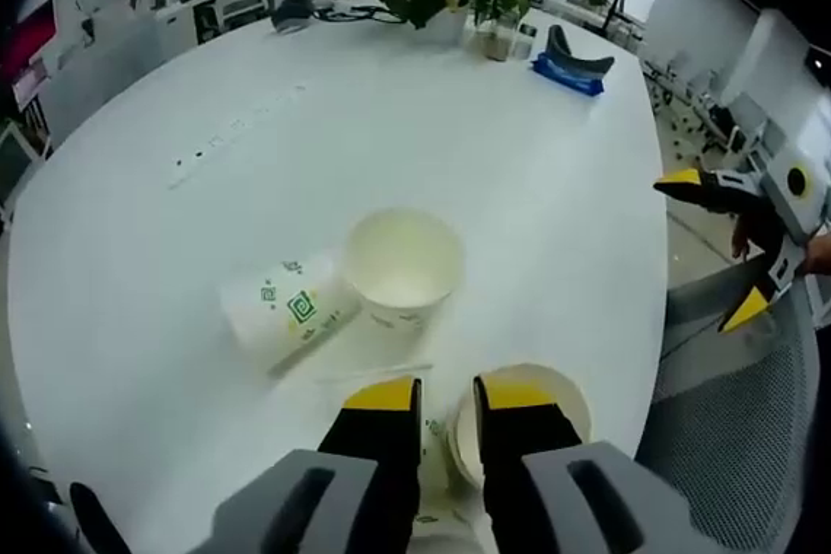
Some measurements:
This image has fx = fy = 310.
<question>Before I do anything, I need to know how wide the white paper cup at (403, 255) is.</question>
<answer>3 inches</answer>
